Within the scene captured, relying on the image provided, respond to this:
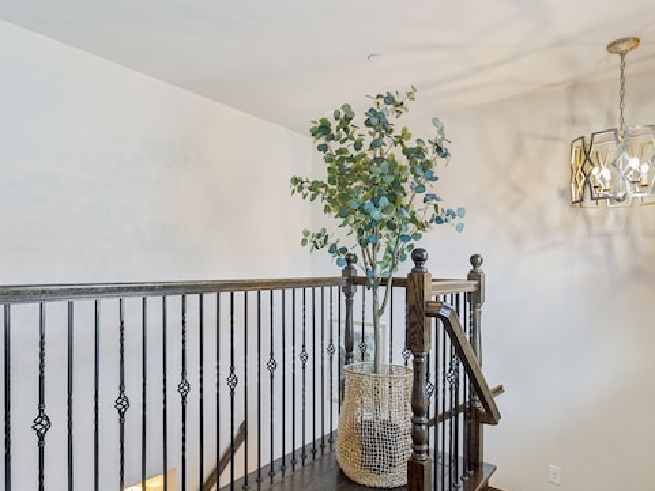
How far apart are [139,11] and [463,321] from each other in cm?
233

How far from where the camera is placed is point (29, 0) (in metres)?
2.21

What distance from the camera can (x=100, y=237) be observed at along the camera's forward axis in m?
2.80

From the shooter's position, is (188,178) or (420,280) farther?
(188,178)

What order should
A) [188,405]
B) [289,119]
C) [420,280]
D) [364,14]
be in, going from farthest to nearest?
1. [289,119]
2. [188,405]
3. [364,14]
4. [420,280]

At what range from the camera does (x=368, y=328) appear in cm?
440

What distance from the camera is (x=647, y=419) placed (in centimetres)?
318

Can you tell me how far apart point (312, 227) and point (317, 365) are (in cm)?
132

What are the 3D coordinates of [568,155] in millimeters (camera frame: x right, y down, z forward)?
(1642, -614, 3479)

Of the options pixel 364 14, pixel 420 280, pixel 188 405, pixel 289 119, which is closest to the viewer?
pixel 420 280

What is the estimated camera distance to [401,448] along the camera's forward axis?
7.84 ft

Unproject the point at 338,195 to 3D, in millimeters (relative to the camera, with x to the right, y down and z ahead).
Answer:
(51, -254, 2477)

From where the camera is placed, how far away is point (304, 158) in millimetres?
4648

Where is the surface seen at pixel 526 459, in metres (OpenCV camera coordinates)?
(1.40, 1.52, 3.55)

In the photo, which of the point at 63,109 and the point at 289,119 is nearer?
the point at 63,109

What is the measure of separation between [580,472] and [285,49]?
10.9ft

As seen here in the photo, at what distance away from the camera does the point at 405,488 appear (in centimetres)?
238

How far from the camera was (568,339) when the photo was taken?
345 centimetres

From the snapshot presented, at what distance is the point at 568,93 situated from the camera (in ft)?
11.5

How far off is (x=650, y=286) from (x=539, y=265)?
0.64 meters

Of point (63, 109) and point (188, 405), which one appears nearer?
point (63, 109)

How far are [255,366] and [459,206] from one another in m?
2.14

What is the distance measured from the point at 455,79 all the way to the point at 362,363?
1.98 meters
